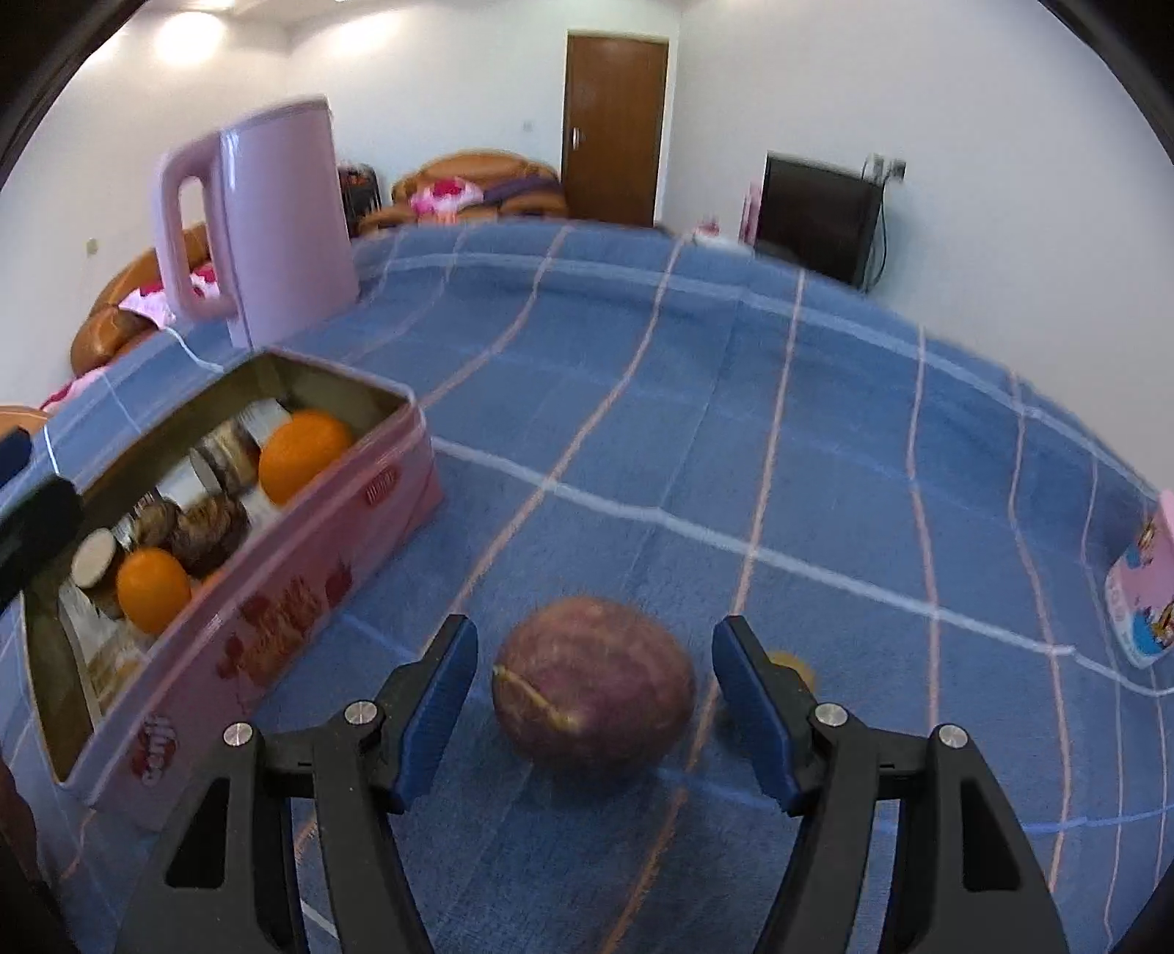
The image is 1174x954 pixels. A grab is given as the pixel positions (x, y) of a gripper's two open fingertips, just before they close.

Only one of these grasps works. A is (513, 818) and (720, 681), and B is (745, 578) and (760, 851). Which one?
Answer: A

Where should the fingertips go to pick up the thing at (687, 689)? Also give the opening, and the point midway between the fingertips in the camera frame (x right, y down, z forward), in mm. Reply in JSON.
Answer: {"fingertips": [[462, 684], [719, 716]], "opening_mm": 70, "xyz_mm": [0, 53, 111]}

